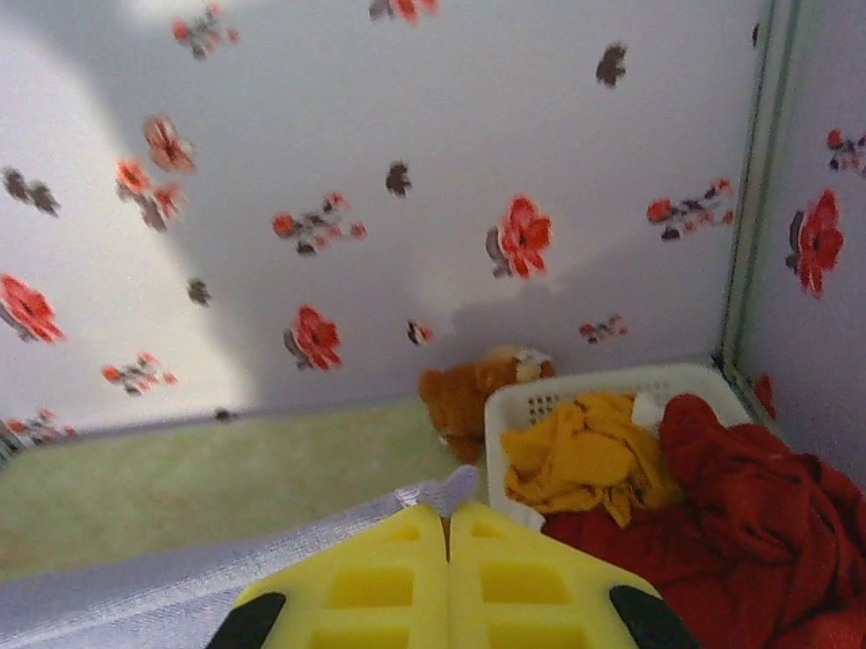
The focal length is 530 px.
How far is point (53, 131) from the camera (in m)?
0.62
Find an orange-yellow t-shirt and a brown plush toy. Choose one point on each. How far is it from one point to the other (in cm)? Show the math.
Orange-yellow t-shirt: pixel (589, 453), depth ≈ 50.0 cm
Brown plush toy: pixel (474, 392), depth ≈ 65.8 cm
Difference across the image ≈ 10.5 cm
Depth difference = 65.8 − 50.0 = 15.8 cm
Straight-line distance = √(difference across the image² + depth difference²) = √(10.5² + 15.8²) = 19.0 cm
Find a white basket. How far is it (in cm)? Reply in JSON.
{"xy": [596, 383], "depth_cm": 61.1}
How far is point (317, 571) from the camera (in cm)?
6.9
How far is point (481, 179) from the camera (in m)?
0.65
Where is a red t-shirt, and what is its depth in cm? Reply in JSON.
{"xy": [731, 500], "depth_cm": 40.5}
